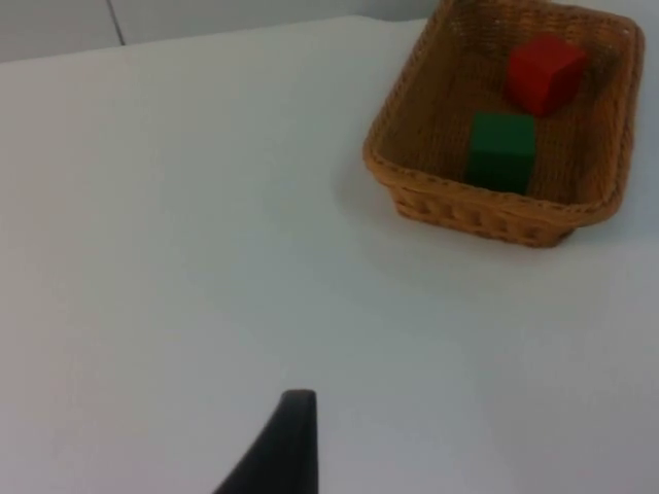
<question>Find the depth of the point at [416, 437].</question>
<answer>411 mm.</answer>
<question>How far into the scene is the red cube at pixel [545, 72], counting from the camera?</question>
<answer>560 mm.</answer>
<question>Let me check the distance from the red cube at pixel [545, 72] to the green cube at pixel [501, 151].</question>
<answer>122 mm.</answer>
<question>How far does the point at [105, 91] sit from the basket at pixel [484, 211]?</question>
<answer>420 mm.</answer>
